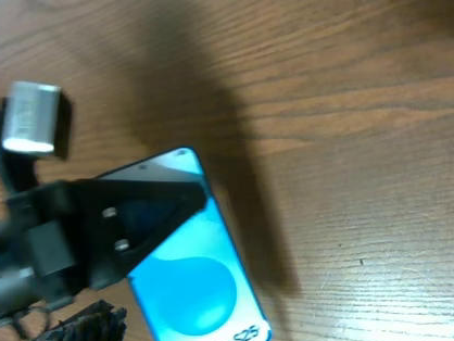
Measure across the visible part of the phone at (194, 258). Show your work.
Physical size ~ 7.7 cm
Opposite edges: (131, 286), (232, 243)
Apparent size = sqrt((232 - 131)**2 + (286 - 243)**2) = 110 px
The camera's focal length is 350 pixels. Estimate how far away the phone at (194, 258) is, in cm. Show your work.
Distance from the camera = focal length * physical size / apparent size = 350 * 7.7 / 110 = 24.5 cm
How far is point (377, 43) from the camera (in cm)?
24.8
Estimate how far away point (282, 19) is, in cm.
28.0
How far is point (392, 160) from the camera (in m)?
0.25
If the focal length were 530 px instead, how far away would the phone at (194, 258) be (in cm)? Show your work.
Distance from the camera = focal length * physical size / apparent size = 530 * 7.7 / 110 = 37.1 cm
